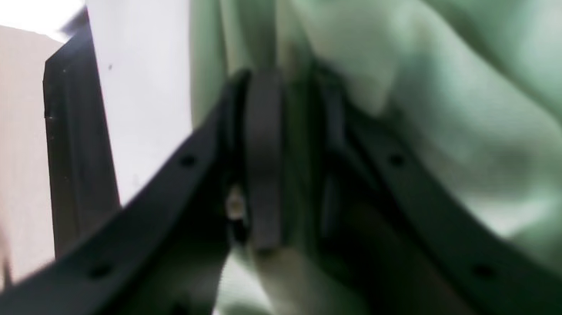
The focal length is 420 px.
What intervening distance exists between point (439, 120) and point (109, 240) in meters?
0.07

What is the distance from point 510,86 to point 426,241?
1.99 inches

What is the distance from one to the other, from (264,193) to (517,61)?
0.213 feet

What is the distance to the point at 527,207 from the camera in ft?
0.31

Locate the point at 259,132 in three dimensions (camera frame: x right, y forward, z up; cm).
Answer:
(-0.4, 9.1, 0.6)

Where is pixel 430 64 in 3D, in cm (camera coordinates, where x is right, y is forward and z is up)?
(3.6, 9.9, 2.2)

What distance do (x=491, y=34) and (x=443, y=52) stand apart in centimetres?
1.2

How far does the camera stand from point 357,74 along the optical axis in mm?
105

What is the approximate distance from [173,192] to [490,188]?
0.234ft

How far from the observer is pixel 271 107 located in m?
0.09

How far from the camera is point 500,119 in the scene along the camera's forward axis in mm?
94

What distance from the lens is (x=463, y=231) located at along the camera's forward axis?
0.07m

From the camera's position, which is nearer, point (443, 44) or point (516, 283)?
point (516, 283)

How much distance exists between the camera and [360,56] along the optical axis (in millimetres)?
104

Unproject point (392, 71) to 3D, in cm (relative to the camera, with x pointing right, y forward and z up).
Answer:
(2.8, 10.2, 2.1)

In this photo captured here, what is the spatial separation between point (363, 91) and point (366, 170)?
28mm

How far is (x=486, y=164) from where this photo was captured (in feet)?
0.32

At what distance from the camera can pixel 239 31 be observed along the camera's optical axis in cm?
12.2

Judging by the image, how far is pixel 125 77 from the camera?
0.18 metres
